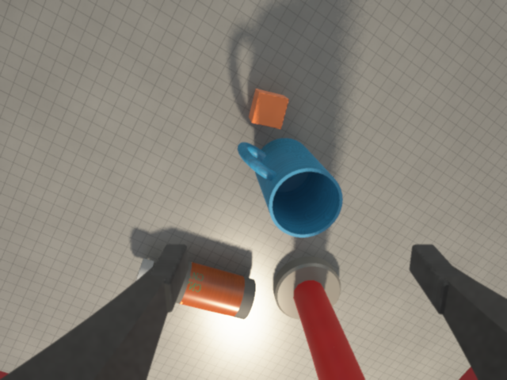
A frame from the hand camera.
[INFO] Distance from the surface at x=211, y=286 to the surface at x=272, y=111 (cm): 22cm
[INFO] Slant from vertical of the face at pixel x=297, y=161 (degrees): 0°
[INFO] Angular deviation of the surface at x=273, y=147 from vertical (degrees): 0°
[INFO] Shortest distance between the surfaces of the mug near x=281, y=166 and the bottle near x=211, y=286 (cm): 11cm
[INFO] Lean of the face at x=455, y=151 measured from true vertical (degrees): 90°
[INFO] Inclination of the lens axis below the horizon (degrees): 68°
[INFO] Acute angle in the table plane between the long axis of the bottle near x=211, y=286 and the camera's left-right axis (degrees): 22°
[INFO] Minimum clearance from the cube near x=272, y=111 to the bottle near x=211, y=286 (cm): 19cm
